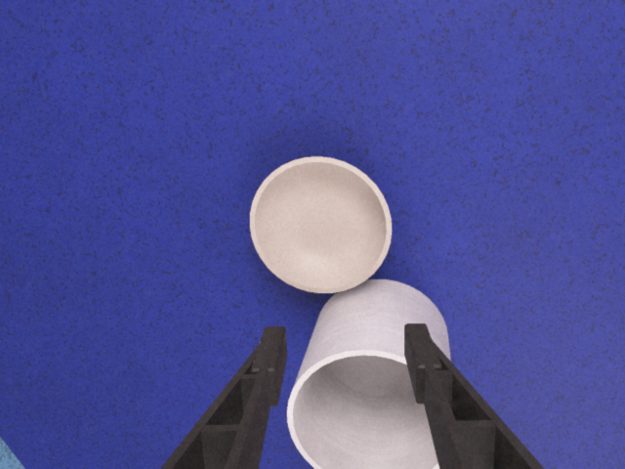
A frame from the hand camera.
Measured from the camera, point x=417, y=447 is 30.5 centimetres away.
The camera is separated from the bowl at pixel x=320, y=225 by 33.2 centimetres.
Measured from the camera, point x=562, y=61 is 28.0 centimetres away.
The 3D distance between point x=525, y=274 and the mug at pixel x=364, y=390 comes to 13.3 centimetres.
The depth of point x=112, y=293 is 38.1 centimetres.
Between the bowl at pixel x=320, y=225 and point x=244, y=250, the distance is 5.6 centimetres.
